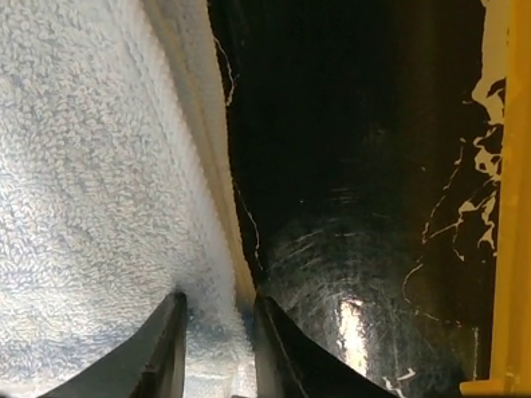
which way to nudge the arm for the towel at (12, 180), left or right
Left
